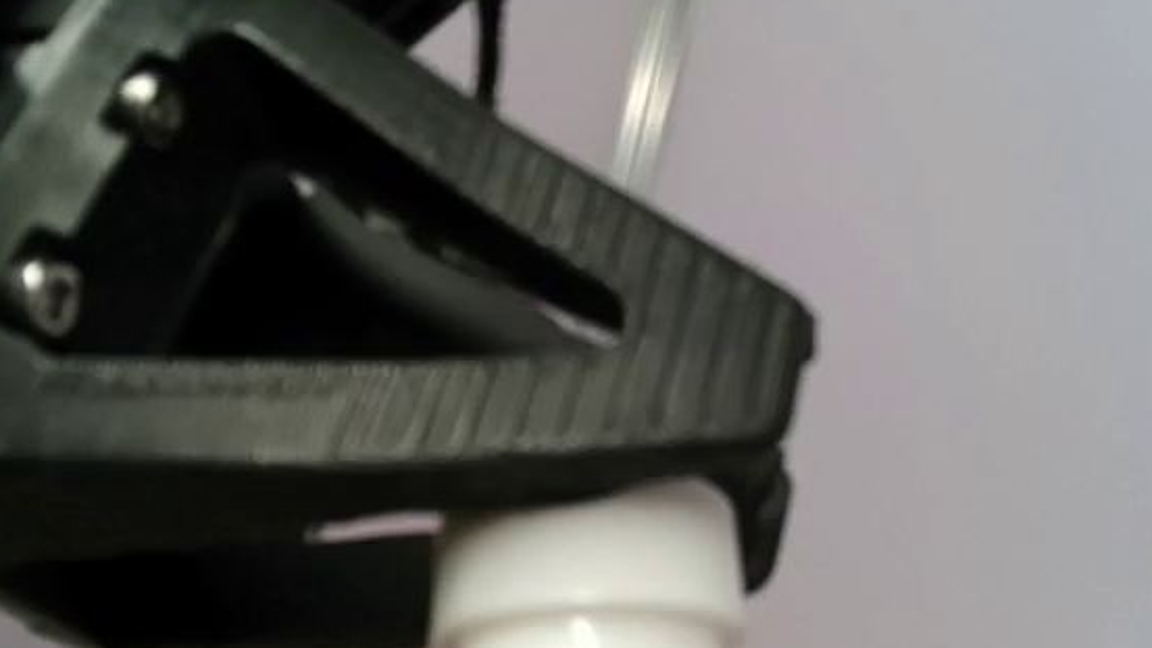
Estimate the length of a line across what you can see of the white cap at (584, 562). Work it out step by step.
Real size ~ 2.7 cm
Endpoints: (437, 569), (739, 556)
Size in pixels = sqrt((739 - 437)**2 + (569 - 556)**2) = 302 px
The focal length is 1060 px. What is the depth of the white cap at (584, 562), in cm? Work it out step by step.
Distance = focal length * real size / size in pixels = 1060 * 2.7 / 302 = 9.5 cm
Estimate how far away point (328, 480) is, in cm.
8.1
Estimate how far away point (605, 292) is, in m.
0.090
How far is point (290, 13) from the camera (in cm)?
9.6
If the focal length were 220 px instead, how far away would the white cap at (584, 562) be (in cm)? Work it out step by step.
Distance = focal length * real size / size in pixels = 220 * 2.7 / 302 = 2.0 cm
